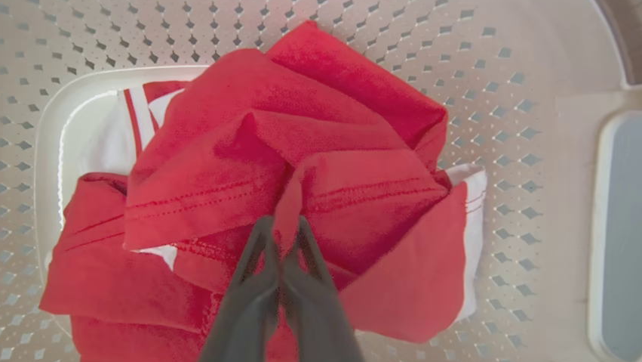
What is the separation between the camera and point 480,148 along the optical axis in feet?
0.764

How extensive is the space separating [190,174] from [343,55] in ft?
0.358

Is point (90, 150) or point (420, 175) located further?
point (90, 150)

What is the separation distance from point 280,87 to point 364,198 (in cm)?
7.1

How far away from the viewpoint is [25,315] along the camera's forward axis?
7.60 inches

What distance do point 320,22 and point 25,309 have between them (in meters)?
0.225

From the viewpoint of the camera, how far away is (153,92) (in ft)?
0.774

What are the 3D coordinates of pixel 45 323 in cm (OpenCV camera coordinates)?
(-16.2, 8.3, 20.2)

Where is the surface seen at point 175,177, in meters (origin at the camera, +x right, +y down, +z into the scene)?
(-0.059, -0.001, 0.148)

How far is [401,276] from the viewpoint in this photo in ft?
0.497

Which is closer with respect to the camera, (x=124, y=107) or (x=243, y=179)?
(x=243, y=179)

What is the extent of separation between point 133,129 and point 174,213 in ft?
0.399

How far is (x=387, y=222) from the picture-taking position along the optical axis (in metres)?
0.161

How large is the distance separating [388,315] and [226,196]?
3.07 inches

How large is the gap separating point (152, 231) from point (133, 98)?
13.2 cm

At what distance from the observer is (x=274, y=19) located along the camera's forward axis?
187 millimetres

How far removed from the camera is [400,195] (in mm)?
166

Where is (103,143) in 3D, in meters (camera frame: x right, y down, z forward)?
(-0.141, -0.024, 0.234)

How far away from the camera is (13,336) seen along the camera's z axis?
0.183 m

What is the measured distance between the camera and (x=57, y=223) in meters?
0.225
